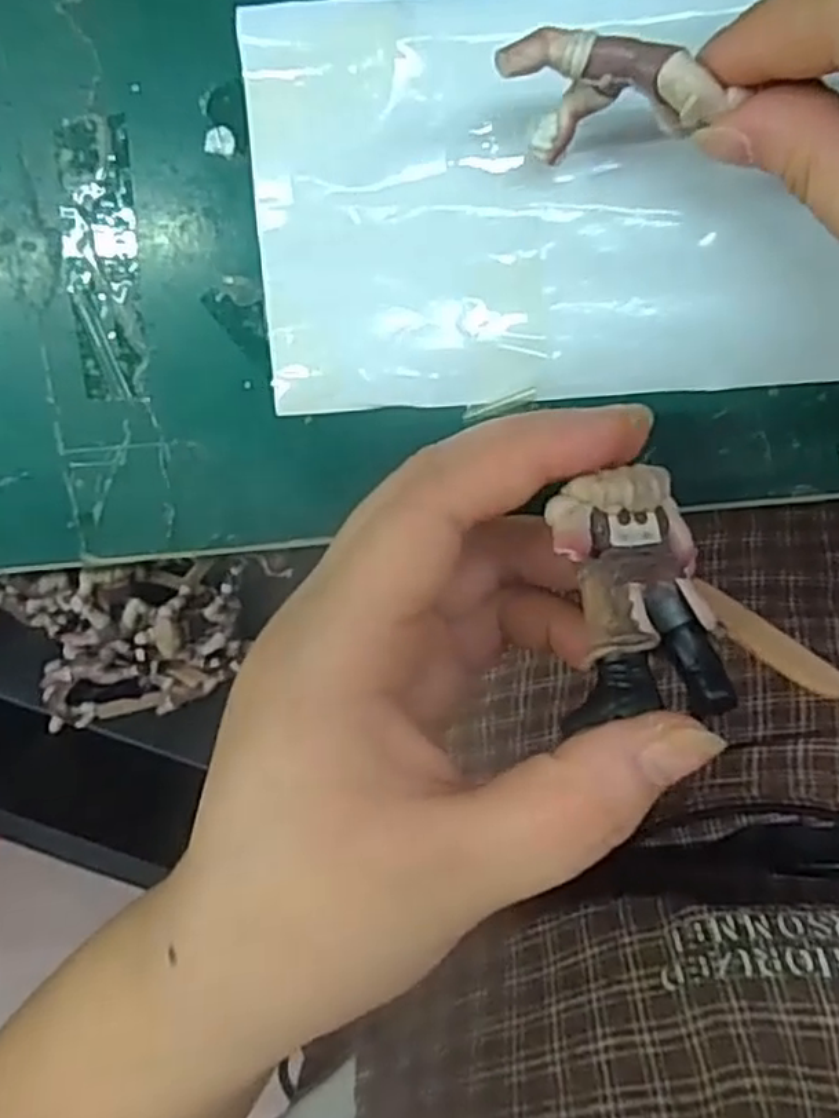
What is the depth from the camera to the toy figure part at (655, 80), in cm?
18.3
